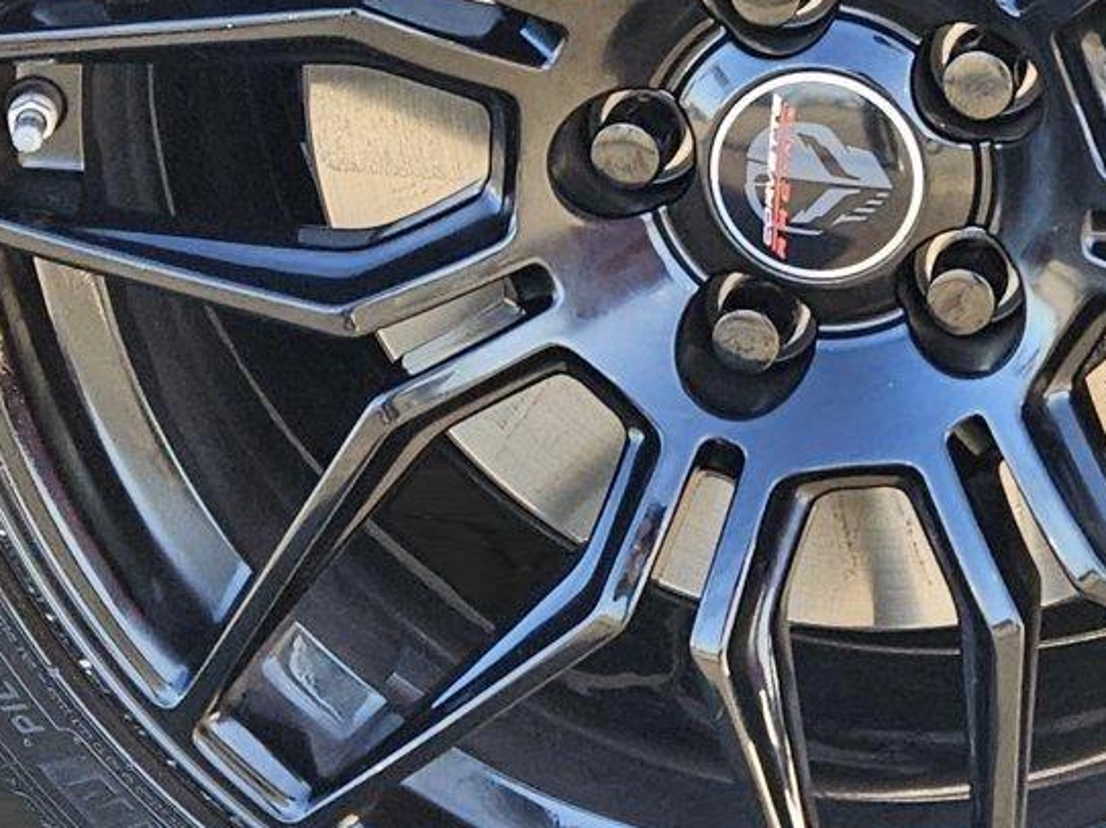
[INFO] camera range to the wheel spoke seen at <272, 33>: 4 ft.
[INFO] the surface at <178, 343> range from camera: 5 ft.
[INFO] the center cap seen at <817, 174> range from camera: 4 ft.
